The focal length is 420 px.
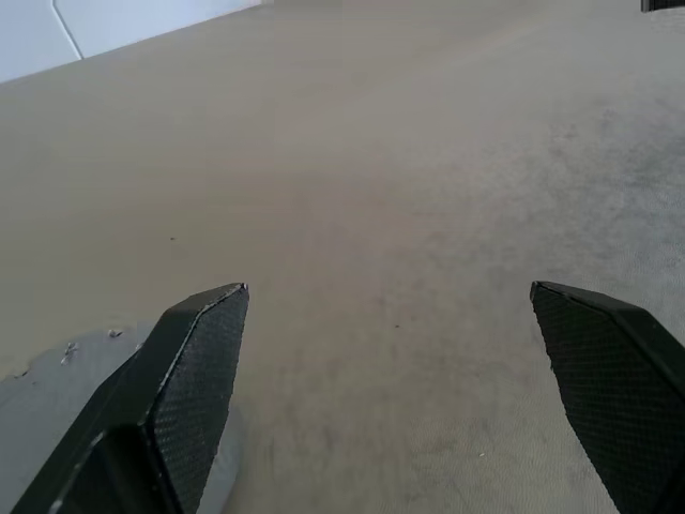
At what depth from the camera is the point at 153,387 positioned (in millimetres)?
60

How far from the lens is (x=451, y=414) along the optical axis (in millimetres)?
139

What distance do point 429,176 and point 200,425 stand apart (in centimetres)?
19.2

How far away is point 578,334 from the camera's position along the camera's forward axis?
0.083 meters

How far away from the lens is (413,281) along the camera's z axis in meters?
0.182

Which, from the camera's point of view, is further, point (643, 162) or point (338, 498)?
point (643, 162)

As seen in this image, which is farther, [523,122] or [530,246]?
[523,122]

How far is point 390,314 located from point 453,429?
5.2 cm

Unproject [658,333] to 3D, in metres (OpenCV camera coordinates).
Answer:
(0.052, 0.012, 0.069)

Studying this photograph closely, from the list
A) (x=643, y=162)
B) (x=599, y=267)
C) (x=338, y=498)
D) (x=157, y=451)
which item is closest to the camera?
(x=157, y=451)

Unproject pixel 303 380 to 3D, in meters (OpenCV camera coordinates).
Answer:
(-0.014, 0.043, 0.154)

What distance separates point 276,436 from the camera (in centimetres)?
14.1

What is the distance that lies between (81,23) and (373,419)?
22.53 inches

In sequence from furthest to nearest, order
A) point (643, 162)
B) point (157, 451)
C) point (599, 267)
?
point (643, 162), point (599, 267), point (157, 451)

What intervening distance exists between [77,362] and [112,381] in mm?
131

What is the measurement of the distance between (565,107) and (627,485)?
26.8 centimetres

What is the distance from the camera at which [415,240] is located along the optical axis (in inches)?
7.81

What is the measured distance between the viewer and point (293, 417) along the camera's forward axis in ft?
0.477

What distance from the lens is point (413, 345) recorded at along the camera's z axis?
0.526ft

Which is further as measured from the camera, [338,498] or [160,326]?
[338,498]

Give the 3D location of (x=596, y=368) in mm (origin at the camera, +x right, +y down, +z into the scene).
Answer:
(47, 20, 77)

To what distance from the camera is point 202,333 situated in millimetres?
74

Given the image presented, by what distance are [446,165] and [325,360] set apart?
0.137m
